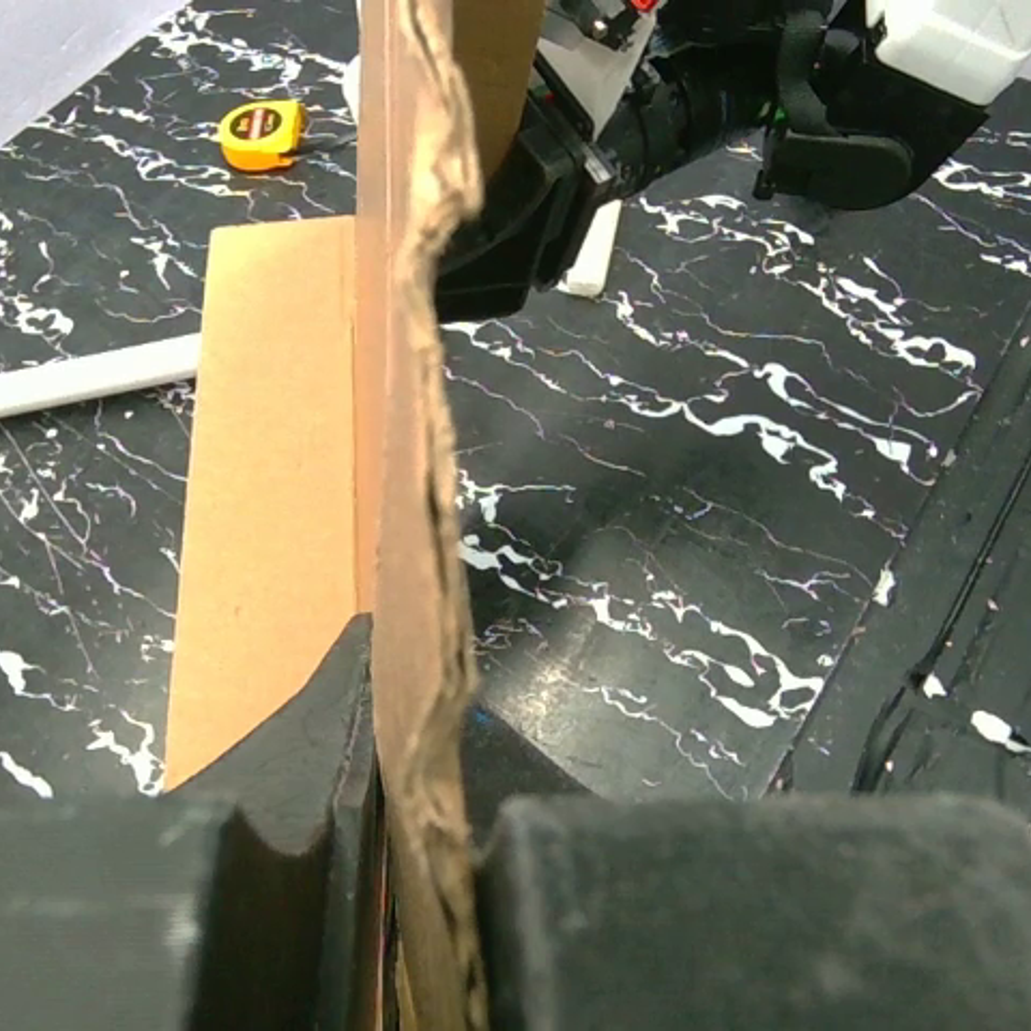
> Picture the camera frozen in place: which way must the white pipe seen at x=142, y=366 move to reach the horizontal centre of the image?
right
> On screen, must the white pipe seen at x=142, y=366 move down or up to reach the yellow tape measure seen at x=256, y=134?
up
> Move the yellow tape measure seen at x=256, y=134, not the camera: which way, horizontally, gets it centred in the image?
right
> is the yellow tape measure seen at x=256, y=134 more than 5 inches across
No.
